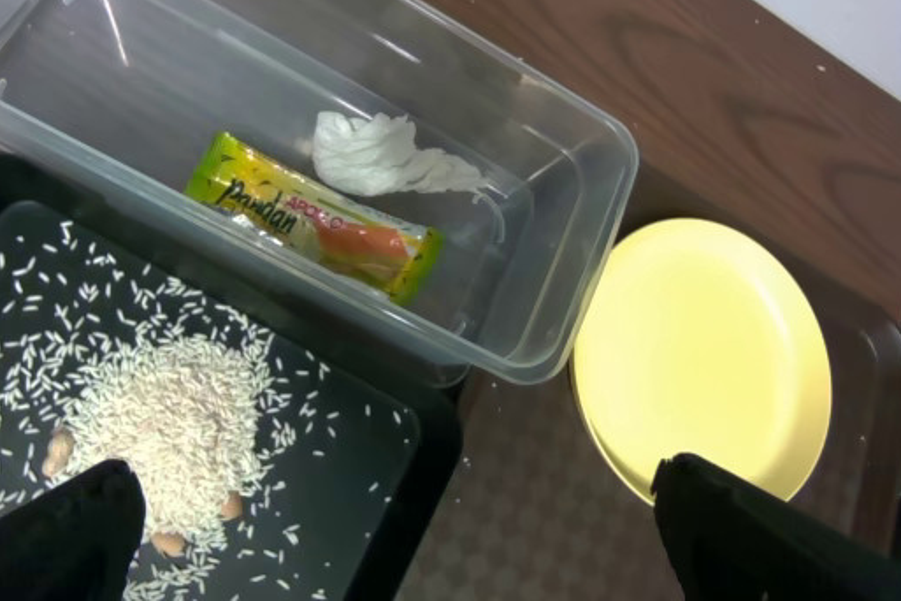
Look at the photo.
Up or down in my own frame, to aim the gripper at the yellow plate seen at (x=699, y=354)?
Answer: It's down in the gripper's frame.
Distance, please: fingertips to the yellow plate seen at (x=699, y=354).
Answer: I'd put it at 33.6 cm.
